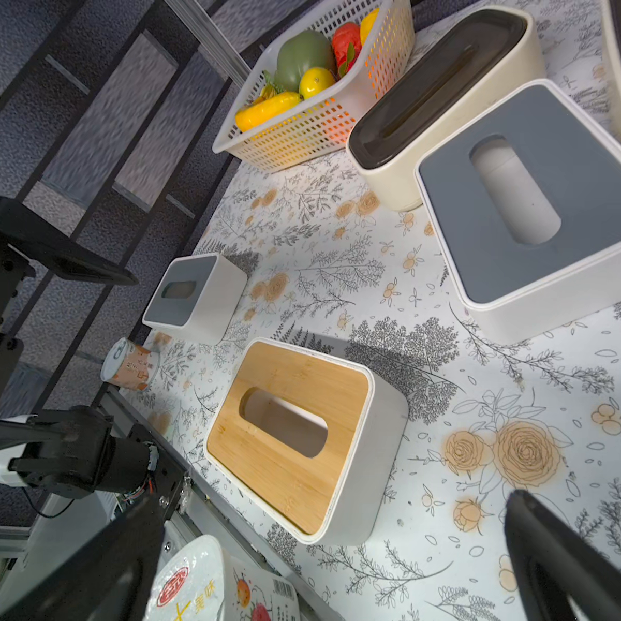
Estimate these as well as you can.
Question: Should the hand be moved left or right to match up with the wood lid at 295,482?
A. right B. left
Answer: B. left

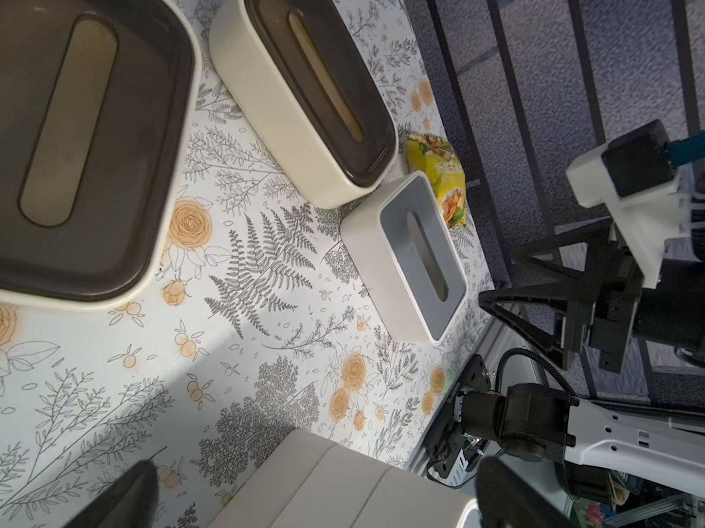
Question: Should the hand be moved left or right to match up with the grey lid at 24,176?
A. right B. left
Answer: B. left

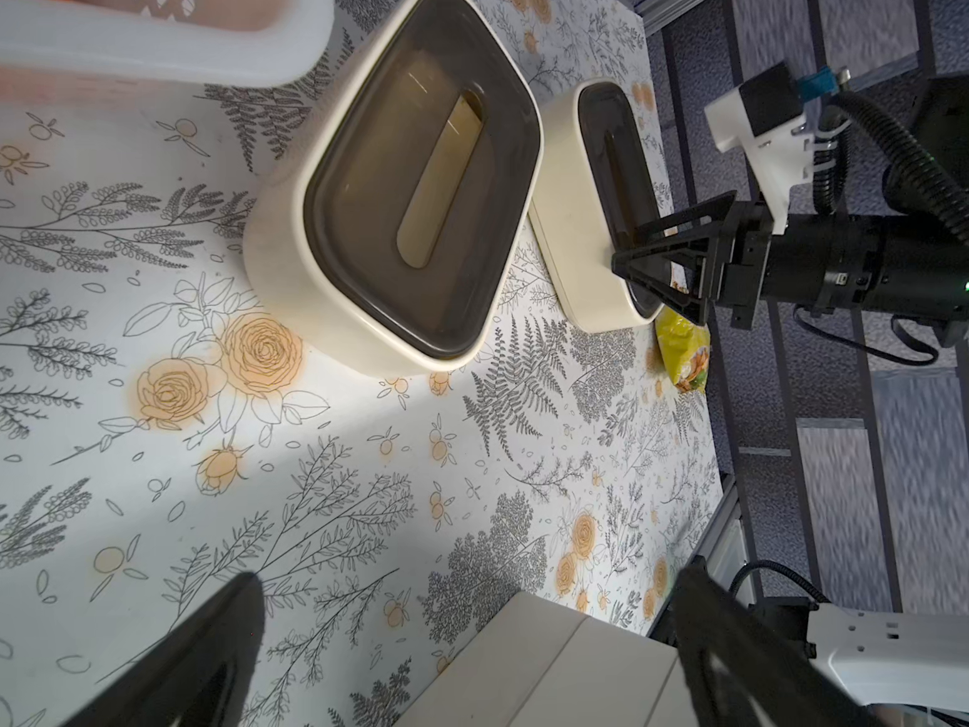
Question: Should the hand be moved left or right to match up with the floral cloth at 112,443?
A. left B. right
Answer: A. left

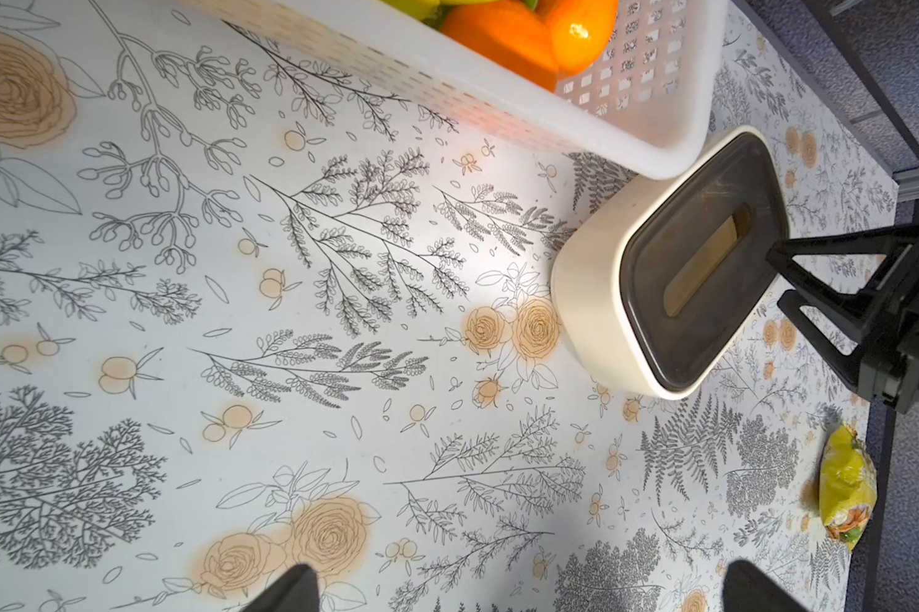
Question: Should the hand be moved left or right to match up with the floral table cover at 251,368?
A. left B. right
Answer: A. left

